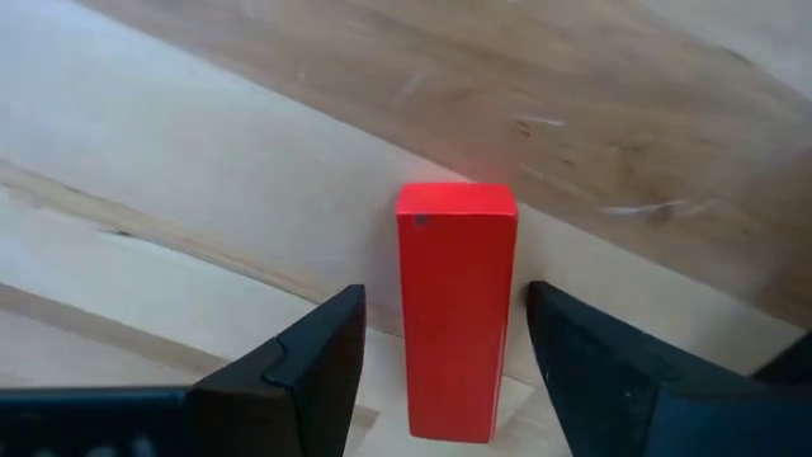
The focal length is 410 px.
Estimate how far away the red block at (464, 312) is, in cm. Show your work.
Actual size ≈ 2.3 cm
Edges: (402, 312), (508, 312)
Size in the image = 508 - 402 = 106 px
Depth = focal length × actual size / size in the image = 410 × 2.3 / 106 = 8.9 cm
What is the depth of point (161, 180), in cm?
9.3
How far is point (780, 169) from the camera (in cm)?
8.1
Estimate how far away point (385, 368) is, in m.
0.12
